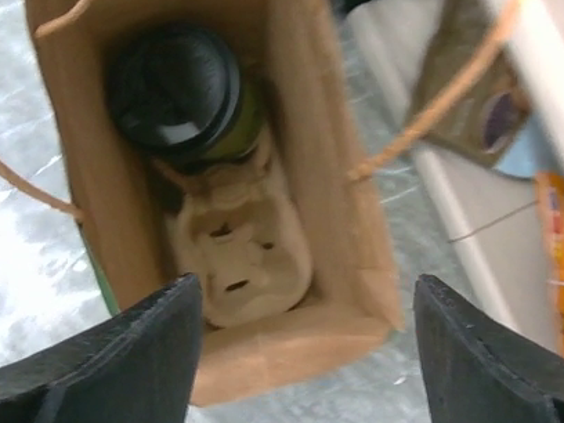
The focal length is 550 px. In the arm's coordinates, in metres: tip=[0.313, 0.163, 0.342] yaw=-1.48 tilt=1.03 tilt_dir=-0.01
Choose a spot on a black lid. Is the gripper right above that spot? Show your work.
Black lid: pixel (173, 80)
Spot straight below the gripper: (261, 292)
Gap right in the image: about -0.064 m
Gap up in the image: about 0.129 m
Image right, in the arm's axes = (cos(yaw), sin(yaw)) = (cos(-1.48), sin(-1.48)) = (0.091, -0.996)
Image up, in the arm's axes = (-sin(yaw), cos(yaw)) = (0.996, 0.091)
Move = gap right * image right + gap up * image up = -0.064 * (0.091, -0.996) + 0.129 * (0.996, 0.091) = (0.123, 0.075) m
Goal = tip + move = (0.313, 0.163) + (0.123, 0.075) = (0.436, 0.238) m
Length of the move = sqrt(0.123^2 + 0.075^2) = 0.144 m
Lined up (within 0.02 m)? 0.144 >= 0.02, so no
